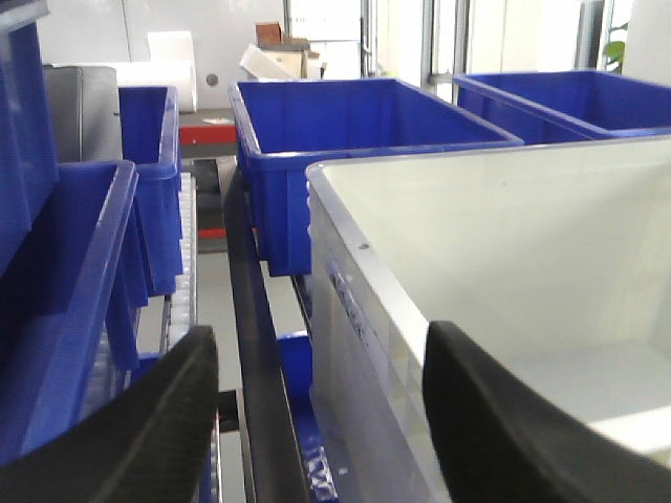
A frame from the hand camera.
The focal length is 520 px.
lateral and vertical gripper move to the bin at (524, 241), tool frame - 18.7 cm to the right, 11.2 cm down.
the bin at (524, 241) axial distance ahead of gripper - 32.9 cm.
